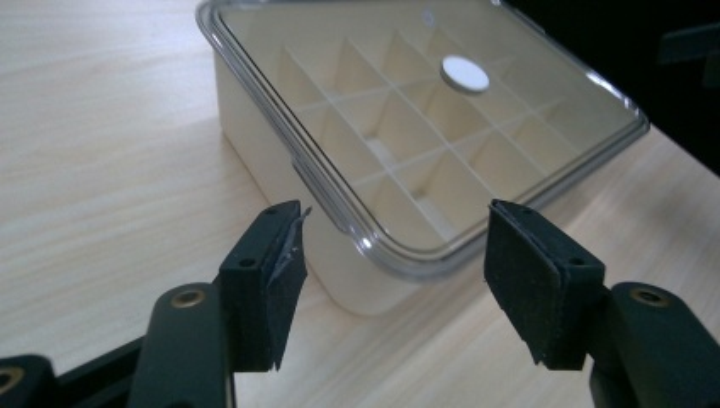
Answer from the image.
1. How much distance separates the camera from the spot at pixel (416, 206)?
Its depth is about 8.4 inches.
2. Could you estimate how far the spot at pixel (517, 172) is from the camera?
That's 11.0 inches.
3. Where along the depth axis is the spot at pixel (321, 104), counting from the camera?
Around 9.4 inches.
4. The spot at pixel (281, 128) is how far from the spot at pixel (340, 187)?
That's roughly 1.7 inches.
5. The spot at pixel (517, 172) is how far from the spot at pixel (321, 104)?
Around 6.1 inches.
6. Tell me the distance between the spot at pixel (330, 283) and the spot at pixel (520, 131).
About 8.7 inches apart.
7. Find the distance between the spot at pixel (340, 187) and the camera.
I'd say 6.1 inches.
